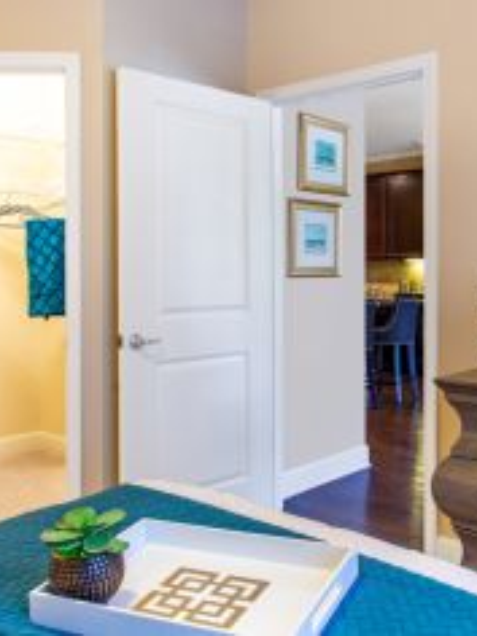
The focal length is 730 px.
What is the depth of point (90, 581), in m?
1.06
